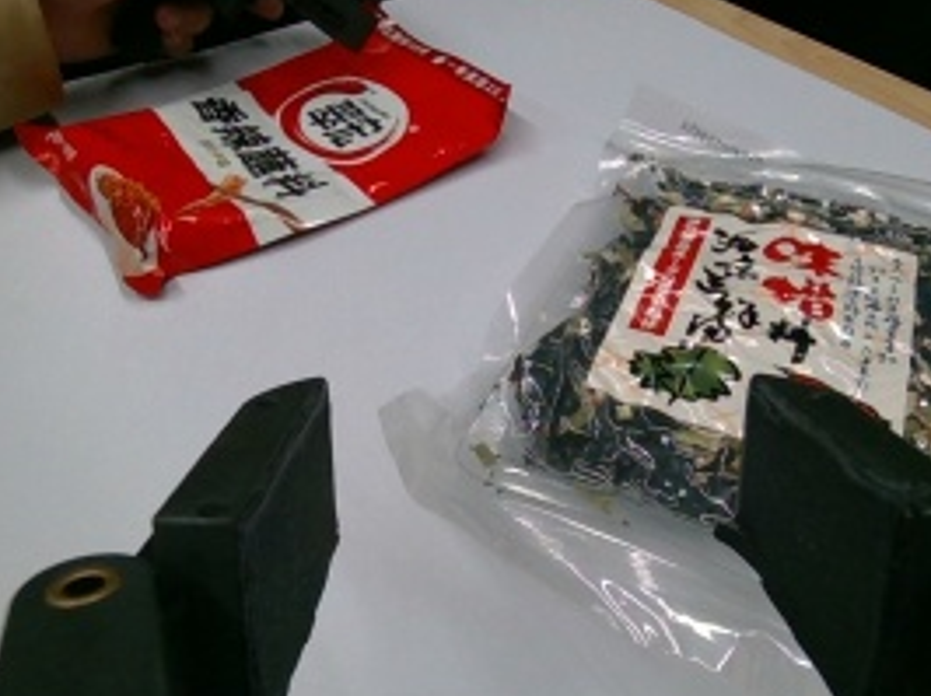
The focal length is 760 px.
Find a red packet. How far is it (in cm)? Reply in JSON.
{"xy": [211, 176], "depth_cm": 36.0}
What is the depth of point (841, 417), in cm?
8.7
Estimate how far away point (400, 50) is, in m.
0.440
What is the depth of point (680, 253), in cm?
29.6
